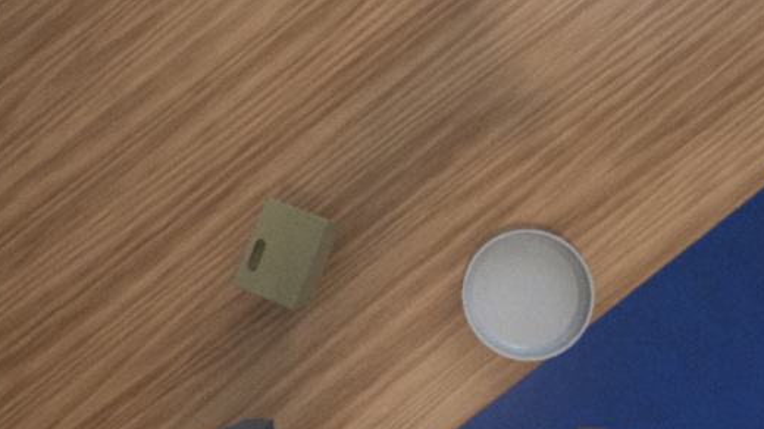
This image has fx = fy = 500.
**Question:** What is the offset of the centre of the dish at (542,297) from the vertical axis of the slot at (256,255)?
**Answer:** 8in.

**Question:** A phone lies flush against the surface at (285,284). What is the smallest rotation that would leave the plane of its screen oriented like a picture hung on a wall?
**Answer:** 90 deg.

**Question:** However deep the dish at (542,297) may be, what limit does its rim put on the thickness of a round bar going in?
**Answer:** 4in.

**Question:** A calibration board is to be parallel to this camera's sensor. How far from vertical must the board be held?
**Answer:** 80 deg.

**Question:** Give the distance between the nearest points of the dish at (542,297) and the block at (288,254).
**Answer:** 4in.

